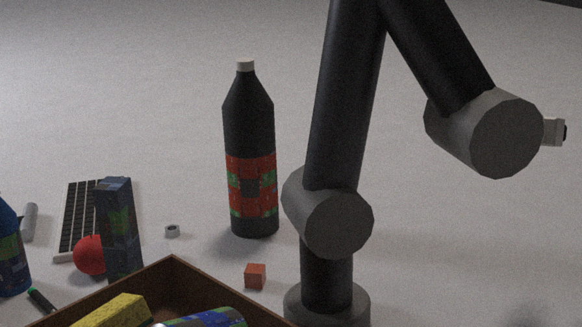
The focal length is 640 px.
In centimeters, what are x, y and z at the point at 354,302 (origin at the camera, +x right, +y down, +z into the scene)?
(8.9, 19.4, 89.5)

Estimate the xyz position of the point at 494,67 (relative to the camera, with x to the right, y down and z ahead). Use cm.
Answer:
(66.1, -31.3, 208.9)

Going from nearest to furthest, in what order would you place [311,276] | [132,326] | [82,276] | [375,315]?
[132,326]
[311,276]
[375,315]
[82,276]

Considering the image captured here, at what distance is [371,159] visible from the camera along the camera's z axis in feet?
4.71

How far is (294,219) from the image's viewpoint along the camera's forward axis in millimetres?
824

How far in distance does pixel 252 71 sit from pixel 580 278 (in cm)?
60.6

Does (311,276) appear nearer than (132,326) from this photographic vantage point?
No

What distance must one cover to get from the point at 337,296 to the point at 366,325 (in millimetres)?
64

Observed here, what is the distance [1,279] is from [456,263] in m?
0.71

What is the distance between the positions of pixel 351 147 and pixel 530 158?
20.5 cm

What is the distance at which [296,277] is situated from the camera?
1.02 metres

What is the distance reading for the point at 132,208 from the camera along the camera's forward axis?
92.8 centimetres

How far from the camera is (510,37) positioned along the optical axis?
246.2 centimetres

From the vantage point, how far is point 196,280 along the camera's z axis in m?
0.92

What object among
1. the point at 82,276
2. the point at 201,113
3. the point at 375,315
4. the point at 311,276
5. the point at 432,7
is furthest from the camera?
the point at 201,113

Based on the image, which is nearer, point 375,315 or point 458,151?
point 458,151

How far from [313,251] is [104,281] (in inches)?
15.77

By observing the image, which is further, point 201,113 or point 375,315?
point 201,113

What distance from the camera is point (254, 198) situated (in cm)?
109.9

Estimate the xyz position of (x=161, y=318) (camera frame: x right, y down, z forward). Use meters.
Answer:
(-0.187, 0.224, 0.927)

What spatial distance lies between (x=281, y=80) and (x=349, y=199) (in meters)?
1.28

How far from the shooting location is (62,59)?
2.37 metres

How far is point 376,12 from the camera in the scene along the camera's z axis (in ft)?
2.38
